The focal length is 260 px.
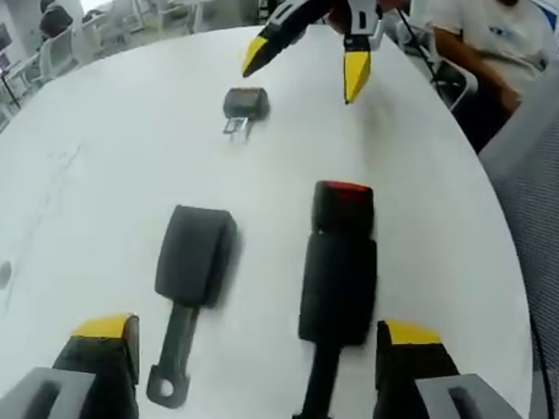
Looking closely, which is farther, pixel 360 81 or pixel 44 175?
pixel 44 175

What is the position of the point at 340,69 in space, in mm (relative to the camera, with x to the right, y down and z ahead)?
(110, -235, 388)

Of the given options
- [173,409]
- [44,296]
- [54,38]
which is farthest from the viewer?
[54,38]

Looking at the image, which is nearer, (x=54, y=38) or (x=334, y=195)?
(x=334, y=195)

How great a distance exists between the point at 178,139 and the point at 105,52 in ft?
12.049

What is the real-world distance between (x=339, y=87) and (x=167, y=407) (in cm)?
42.7

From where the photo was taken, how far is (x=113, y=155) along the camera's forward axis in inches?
11.69

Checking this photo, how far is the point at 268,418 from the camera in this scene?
0.139m

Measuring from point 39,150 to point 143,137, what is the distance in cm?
27.7

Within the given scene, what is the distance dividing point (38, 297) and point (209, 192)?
0.236 metres

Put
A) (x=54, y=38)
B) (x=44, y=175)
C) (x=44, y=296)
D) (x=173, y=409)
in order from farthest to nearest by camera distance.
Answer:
1. (x=54, y=38)
2. (x=44, y=175)
3. (x=44, y=296)
4. (x=173, y=409)

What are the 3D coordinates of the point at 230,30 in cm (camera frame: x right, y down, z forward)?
(-11.8, -47.3, 55.8)

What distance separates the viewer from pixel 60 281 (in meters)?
0.195

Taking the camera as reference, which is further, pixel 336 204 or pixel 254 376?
pixel 336 204

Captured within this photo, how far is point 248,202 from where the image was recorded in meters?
0.243

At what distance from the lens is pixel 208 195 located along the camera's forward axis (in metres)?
0.249

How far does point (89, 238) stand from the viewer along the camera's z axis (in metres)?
0.224

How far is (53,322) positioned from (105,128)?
31.0cm

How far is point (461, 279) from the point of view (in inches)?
7.30

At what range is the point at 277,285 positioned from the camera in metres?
0.197

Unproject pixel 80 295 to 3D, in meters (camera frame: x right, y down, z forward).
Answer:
(-0.190, 0.088, 0.188)

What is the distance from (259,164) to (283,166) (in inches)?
0.98

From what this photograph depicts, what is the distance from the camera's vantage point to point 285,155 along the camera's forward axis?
27.5 cm
